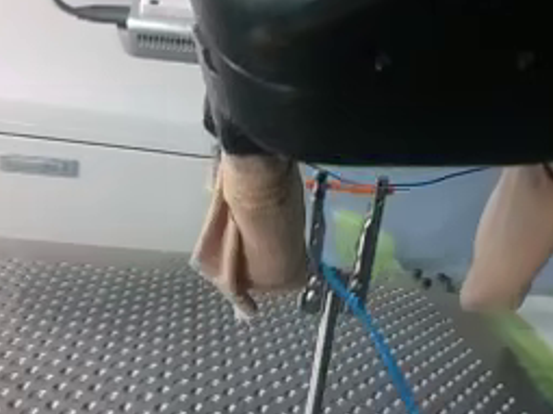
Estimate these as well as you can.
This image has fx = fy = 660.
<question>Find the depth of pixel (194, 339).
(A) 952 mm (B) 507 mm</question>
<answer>(B)</answer>
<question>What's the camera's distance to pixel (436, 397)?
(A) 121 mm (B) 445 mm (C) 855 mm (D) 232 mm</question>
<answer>(B)</answer>
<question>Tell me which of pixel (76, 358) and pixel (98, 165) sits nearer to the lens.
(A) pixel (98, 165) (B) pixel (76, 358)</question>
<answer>(B)</answer>
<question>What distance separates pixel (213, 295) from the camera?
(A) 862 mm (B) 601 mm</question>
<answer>(B)</answer>
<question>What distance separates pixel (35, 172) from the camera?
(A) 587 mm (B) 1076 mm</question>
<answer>(B)</answer>
